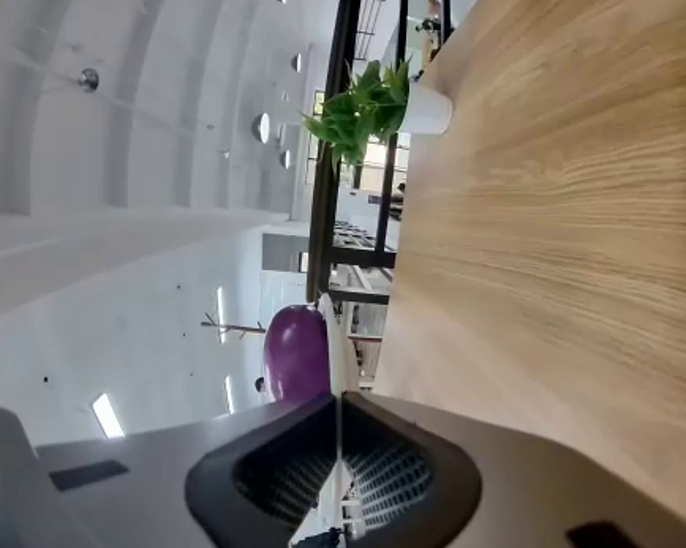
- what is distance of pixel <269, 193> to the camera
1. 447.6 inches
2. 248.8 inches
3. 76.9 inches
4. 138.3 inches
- 2
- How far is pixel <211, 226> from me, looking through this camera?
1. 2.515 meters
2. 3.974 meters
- 1
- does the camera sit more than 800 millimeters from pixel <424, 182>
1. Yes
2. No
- 2
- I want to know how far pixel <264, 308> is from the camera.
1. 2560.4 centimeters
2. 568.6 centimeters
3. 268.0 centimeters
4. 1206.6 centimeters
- 2
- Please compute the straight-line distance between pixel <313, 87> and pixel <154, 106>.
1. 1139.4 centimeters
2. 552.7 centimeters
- 2
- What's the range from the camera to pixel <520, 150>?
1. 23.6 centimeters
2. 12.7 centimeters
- 1
